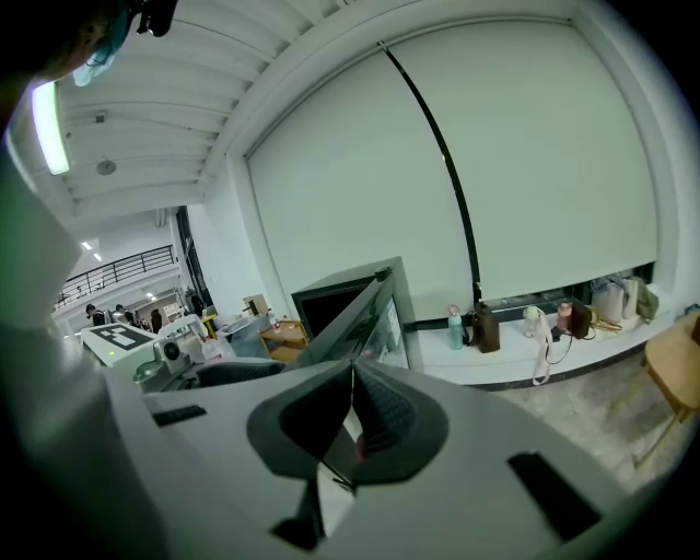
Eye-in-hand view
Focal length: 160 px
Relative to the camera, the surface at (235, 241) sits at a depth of 1657 millimeters.
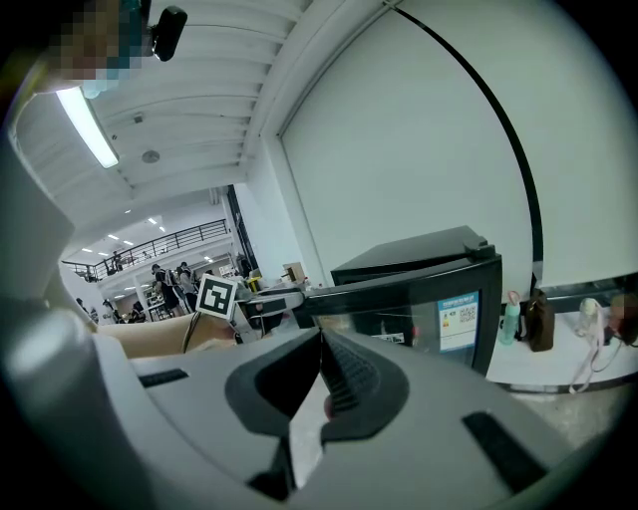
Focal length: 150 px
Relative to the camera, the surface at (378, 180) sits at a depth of 942 millimeters.
